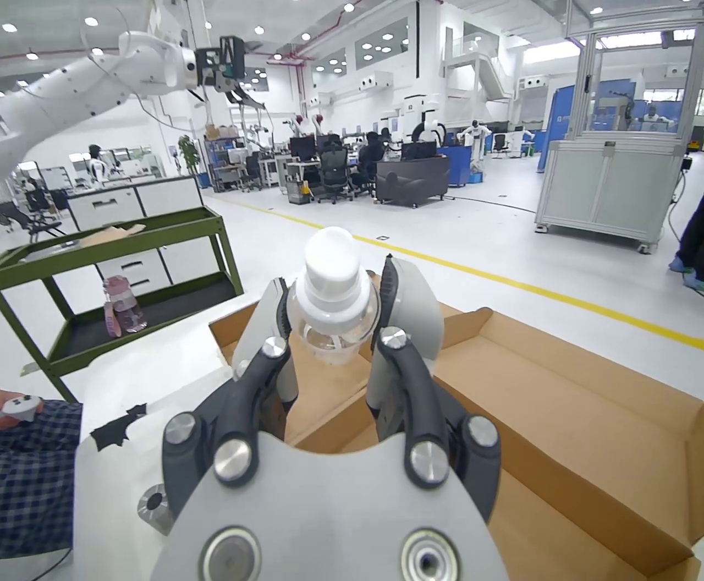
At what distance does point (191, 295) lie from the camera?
1.178 meters

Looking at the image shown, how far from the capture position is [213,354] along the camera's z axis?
0.544 meters

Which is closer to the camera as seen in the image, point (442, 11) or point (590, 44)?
point (590, 44)

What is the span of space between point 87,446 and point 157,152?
7224 mm

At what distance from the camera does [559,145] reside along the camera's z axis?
7.344 ft

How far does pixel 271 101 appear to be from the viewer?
6095 millimetres

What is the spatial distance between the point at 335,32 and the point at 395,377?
7462 millimetres

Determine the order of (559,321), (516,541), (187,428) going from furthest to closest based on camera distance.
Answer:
(559,321) → (516,541) → (187,428)

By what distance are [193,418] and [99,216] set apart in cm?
205.3

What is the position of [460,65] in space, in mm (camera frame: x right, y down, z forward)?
(2232, -4051, 4663)

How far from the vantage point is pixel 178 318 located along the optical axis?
3.387 ft

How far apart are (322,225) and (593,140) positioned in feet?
9.189

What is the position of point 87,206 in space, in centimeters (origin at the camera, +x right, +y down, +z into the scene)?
(-148.5, -43.9, 146.2)

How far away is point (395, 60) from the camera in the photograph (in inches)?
194.38

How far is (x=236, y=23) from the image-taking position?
4.696m

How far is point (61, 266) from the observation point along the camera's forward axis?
689mm

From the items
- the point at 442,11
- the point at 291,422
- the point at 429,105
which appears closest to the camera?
the point at 291,422

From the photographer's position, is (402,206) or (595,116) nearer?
(595,116)

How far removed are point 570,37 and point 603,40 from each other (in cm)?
34.0

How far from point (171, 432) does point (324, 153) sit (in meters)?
4.340

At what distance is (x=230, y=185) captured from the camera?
6040 millimetres

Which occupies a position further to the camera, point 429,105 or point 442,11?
point 442,11

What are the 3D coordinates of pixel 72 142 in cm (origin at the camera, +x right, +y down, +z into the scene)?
(-532.1, -275.2, 480.4)
